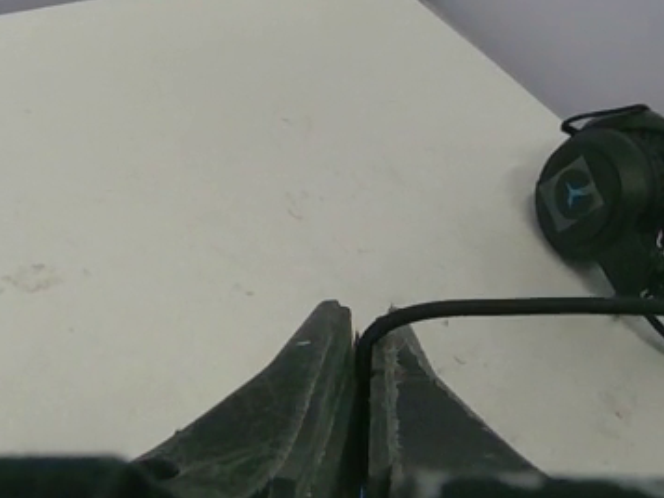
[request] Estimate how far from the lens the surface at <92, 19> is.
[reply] 0.602 metres
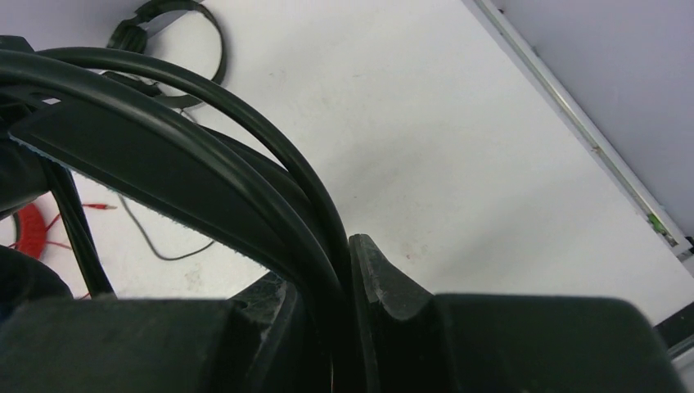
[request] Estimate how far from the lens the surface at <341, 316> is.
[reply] 0.094 metres
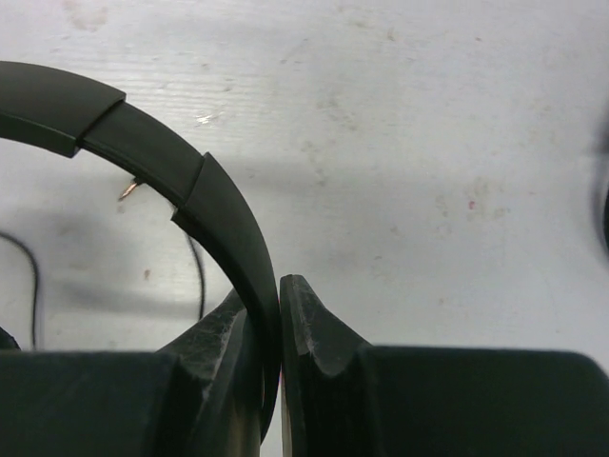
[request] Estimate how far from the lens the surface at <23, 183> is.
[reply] 0.233 metres
